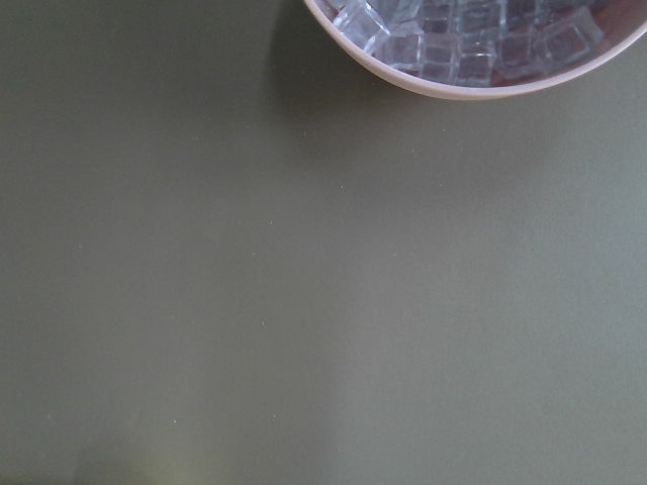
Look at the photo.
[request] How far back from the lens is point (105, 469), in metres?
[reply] About 0.335 metres.
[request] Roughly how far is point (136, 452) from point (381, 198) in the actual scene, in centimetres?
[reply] About 24.9 centimetres.
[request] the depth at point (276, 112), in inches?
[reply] About 12.4 inches.
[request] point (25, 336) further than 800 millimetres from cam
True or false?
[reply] False.
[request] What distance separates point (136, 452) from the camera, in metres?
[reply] About 0.333 metres.
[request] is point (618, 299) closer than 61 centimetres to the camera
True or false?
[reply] True.
